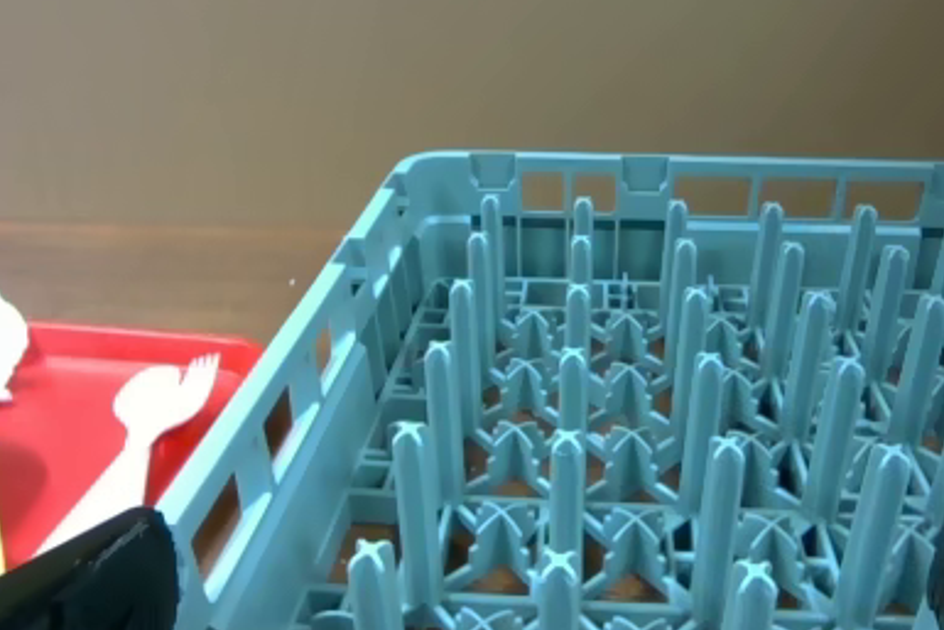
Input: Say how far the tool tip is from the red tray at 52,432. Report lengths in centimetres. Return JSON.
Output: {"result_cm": 40.1}
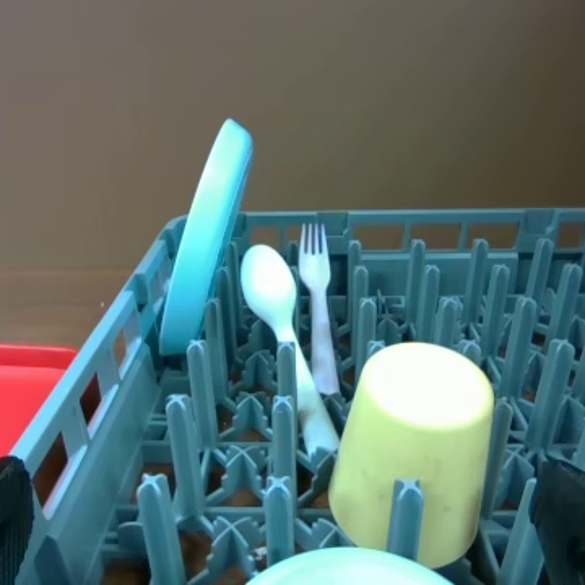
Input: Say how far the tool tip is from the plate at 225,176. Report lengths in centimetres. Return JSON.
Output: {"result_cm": 25.5}
